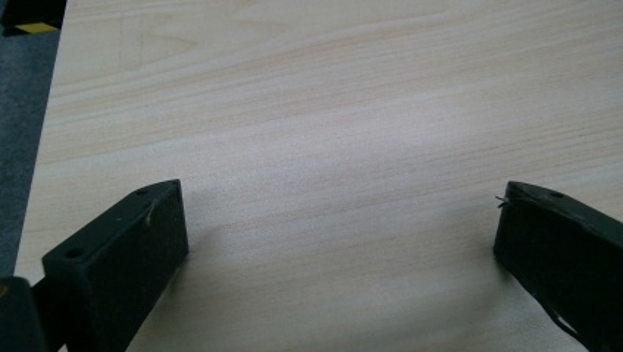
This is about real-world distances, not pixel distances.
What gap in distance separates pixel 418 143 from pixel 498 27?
0.245 ft

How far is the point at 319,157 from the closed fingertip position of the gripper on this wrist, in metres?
0.016

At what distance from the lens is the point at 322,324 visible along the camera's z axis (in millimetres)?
90

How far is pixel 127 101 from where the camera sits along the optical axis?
12.7cm

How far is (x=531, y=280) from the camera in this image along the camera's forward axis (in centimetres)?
7.6

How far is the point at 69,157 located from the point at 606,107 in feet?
0.653

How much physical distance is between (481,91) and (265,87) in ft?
0.278

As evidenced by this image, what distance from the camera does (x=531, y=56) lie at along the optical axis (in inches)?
5.16

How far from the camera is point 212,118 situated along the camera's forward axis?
122 mm

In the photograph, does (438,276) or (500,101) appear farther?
(500,101)

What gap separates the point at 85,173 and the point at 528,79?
17.1 centimetres

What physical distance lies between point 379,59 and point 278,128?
0.174 feet

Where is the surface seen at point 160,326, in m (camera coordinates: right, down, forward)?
(-0.038, 0.038, 0.080)

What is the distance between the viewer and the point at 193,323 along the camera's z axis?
0.285ft

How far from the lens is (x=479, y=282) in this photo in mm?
94

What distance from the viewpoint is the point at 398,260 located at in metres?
0.097

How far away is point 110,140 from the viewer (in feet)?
0.389

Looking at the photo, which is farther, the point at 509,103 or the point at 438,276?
the point at 509,103

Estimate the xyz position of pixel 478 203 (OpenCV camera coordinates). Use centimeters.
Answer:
(5.4, 0.9, 10.3)

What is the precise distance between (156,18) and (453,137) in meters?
0.142

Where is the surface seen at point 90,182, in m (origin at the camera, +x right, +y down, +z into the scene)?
(-0.077, 0.002, 0.111)

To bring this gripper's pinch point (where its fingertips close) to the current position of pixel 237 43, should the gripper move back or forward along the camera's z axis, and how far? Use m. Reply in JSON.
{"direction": "forward", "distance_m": 0.026}

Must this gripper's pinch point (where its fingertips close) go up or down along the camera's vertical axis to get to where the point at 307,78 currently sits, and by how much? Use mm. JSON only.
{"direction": "up", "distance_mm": 47}

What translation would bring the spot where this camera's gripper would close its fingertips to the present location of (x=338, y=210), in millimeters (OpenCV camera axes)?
(-1, 4, -9)
